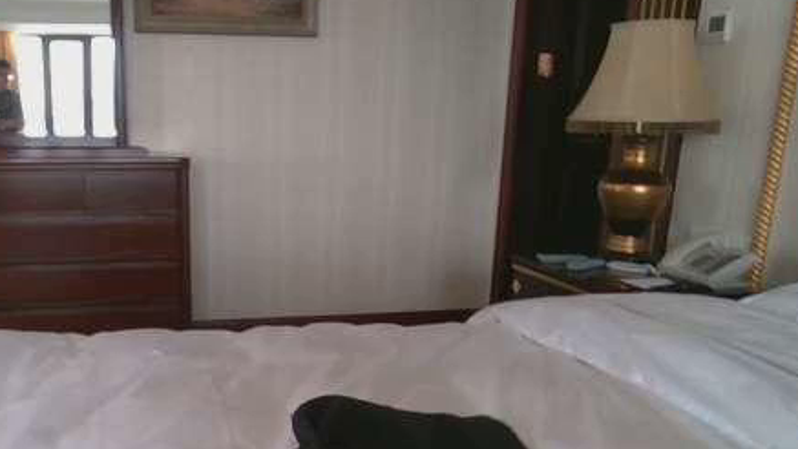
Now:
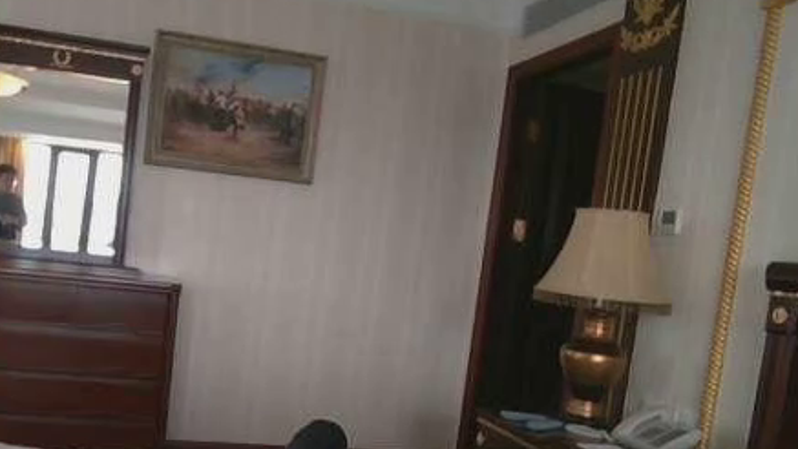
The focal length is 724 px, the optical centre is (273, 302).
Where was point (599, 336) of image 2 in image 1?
[640, 165]
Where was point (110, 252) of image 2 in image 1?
[113, 133]
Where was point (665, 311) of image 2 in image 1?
[714, 128]
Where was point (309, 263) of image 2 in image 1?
[322, 124]
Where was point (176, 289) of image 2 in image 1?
[184, 163]
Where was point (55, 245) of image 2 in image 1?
[58, 132]
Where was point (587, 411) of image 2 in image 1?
[629, 246]
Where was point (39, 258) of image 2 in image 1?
[40, 146]
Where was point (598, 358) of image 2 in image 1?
[640, 189]
